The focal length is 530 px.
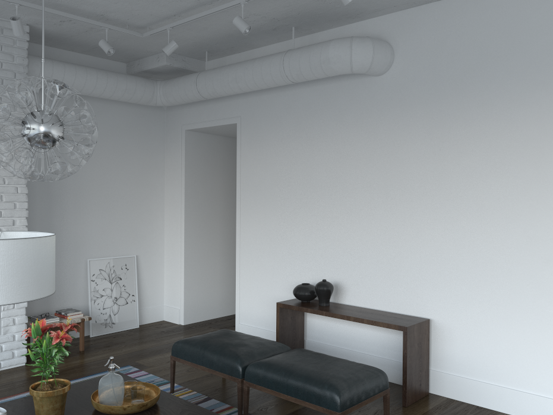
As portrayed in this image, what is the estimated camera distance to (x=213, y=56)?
603cm

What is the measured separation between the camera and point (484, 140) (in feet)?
13.3

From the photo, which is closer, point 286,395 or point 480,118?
point 286,395

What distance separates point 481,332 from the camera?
13.4 ft

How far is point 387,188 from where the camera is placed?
464cm

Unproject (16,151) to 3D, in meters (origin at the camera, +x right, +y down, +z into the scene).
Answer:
(-1.26, -0.27, 2.56)

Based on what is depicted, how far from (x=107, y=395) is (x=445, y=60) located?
348 cm

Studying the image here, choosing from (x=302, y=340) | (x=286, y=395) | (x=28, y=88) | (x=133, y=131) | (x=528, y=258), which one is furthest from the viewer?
(x=133, y=131)

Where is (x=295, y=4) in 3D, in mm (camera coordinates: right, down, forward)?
(160, -1702, 4403)

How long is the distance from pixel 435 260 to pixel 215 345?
1902 millimetres

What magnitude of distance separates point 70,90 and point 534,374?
11.9ft

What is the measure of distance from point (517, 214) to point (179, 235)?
4085mm

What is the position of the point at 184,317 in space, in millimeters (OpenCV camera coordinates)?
(-1155, 1382, 6622)

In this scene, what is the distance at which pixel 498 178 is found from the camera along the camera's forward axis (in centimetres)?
400

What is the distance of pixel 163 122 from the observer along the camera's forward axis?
22.4 ft

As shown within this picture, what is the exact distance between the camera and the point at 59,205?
5.81m

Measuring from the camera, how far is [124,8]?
178 inches

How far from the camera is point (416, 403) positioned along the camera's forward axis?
13.6 ft

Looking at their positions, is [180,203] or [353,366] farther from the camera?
[180,203]

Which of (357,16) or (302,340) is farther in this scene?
(302,340)

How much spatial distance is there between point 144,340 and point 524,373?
12.7 ft

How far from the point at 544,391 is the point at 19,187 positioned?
4.72 m

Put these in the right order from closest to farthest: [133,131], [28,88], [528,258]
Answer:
[28,88] < [528,258] < [133,131]
